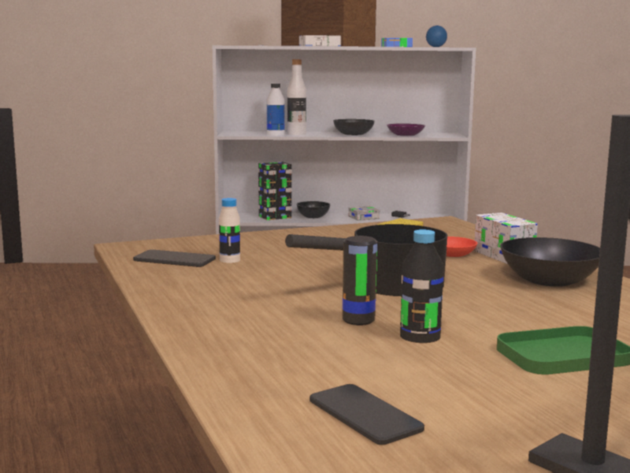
From where this photo was taken, how far away is point [356, 350]? Answer in feet. Digits only.
Answer: 3.8
I'd like to know the distance between the can at [359, 280] and the phone at [175, 258]. Answer in feet. Digits only.
Answer: 1.7
What is the distance between the camera and the can at [359, 280]? Answer in feet. Digits only.
Answer: 4.1
Tell me the distance between the bowl at [550, 251] and the box at [499, 232]. Answer in feet. Digits only.
Answer: 0.4
Need the closer of point [71, 398] and the box at [499, 232] to the camera.
Answer: box at [499, 232]
Looking at this photo, what's the depth of the bowl at [550, 251]? Answer in feet. Digits only.
Answer: 5.2
